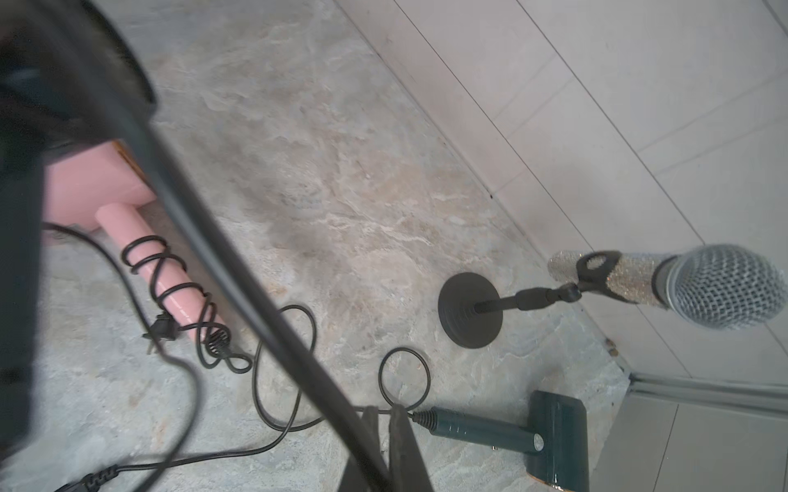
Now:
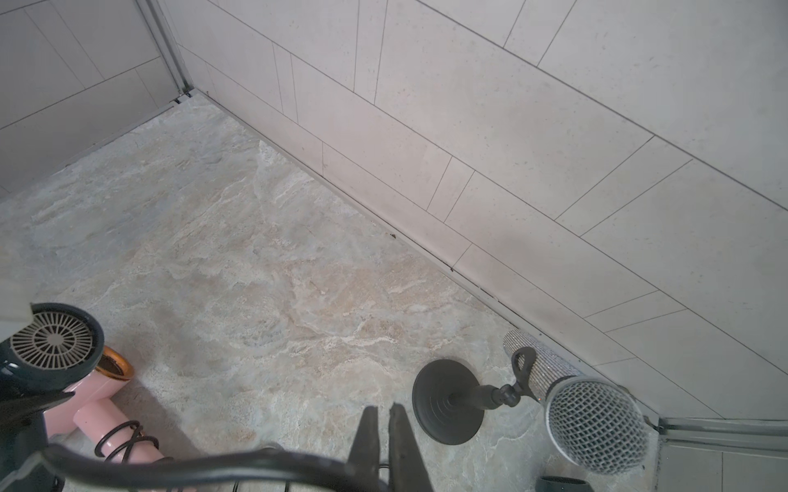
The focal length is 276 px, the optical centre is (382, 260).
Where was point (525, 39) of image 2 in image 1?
out of view
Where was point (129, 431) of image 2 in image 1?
[159, 245]
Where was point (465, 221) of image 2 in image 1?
[532, 141]
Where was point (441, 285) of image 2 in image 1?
[481, 206]
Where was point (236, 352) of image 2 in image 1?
[272, 207]
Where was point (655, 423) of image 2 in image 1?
[627, 375]
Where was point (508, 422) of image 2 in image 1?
[517, 342]
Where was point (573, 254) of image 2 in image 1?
[636, 197]
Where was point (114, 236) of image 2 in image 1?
[137, 35]
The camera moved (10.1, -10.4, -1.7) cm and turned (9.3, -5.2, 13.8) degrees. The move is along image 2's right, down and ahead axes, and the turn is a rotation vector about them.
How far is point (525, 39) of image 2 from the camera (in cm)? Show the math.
In image 1: out of view, so can't triangulate
Estimated depth ≈ 26.7 cm
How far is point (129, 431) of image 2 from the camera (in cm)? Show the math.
In image 1: (159, 245)
Lens distortion: small, but non-square pixels can throw off triangulation
Estimated depth ≈ 34.0 cm
